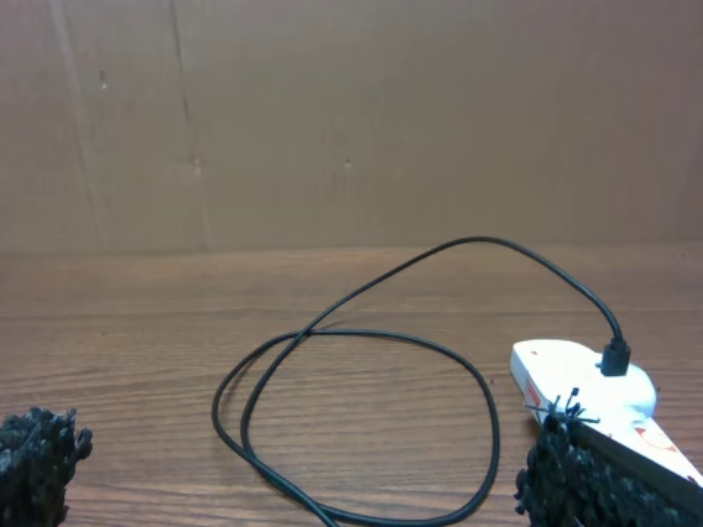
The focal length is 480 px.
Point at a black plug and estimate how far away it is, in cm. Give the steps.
Position in the image: (615, 357)
Edges: (613, 375), (618, 337)
Span in the image = √((618 - 613)² + (375 - 337)²) = 38 px
Real span ≈ 2.4 cm
Depth = focal length × real span / span in the image = 480 × 2.4 / 38 = 30.3 cm
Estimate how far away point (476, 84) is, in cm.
54.8
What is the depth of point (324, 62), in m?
0.550
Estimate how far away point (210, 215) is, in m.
0.638
